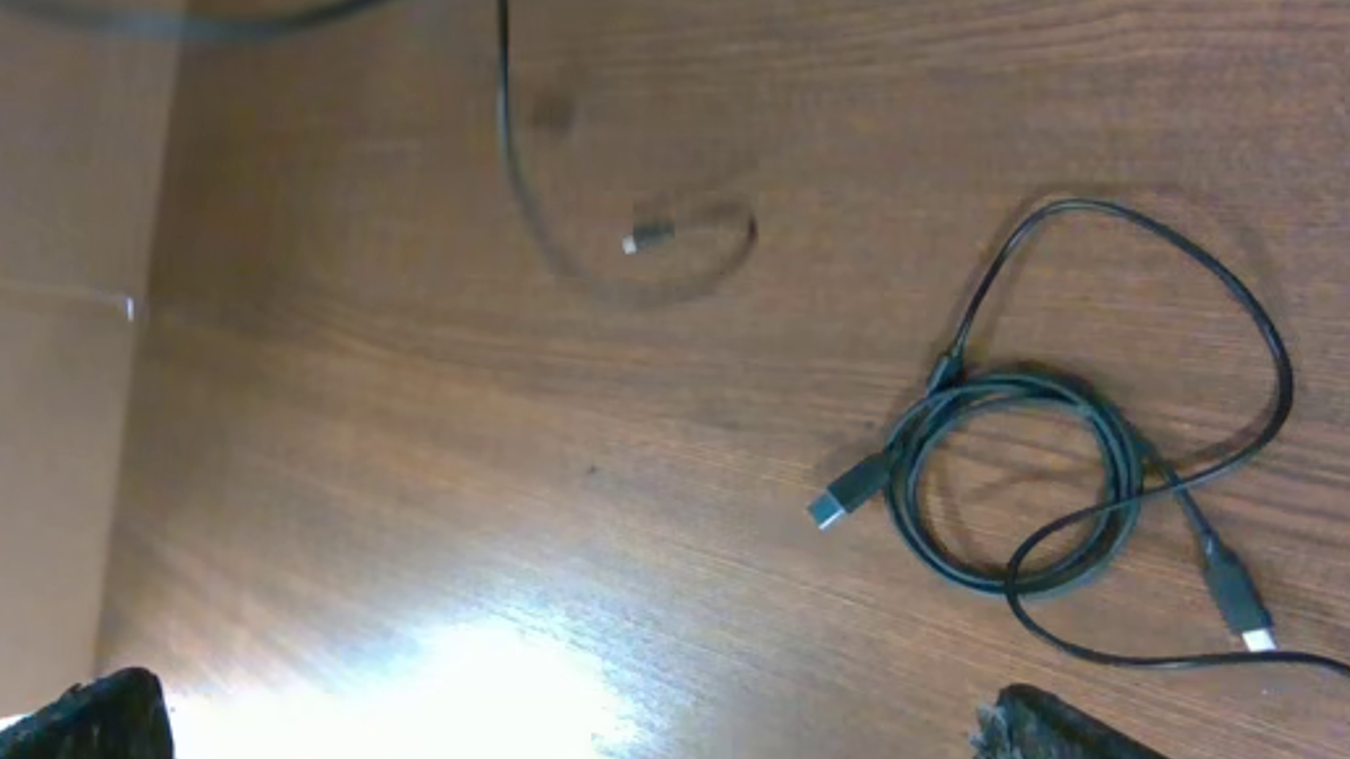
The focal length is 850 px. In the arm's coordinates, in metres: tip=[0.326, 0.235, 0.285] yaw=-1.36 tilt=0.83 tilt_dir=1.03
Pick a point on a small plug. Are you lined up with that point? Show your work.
Small plug: pixel (1228, 579)
Going straight down, the gripper lands at: (1065, 565)
Offset right in the picture ~ 0.051 m
Offset up in the picture ~ -0.002 m
Picture right, in the arm's axes = (cos(yaw), sin(yaw)) = (cos(-1.36), sin(-1.36)) = (0.209, -0.978)
Picture up, in the arm's axes = (-sin(yaw), cos(yaw)) = (0.978, 0.209)
Move = offset right * picture right + offset up * picture up = 0.051 * (0.209, -0.978) + (-0.002) * (0.978, 0.209) = (0.009, -0.050) m
New position = tip + move = (0.326, 0.235) + (0.009, -0.050) = (0.335, 0.185) m
Length of the move = sqrt(0.009**2 + (-0.050)**2) = 0.051 m
Lined up (within 0.02 m)? 0.051 >= 0.02, so no
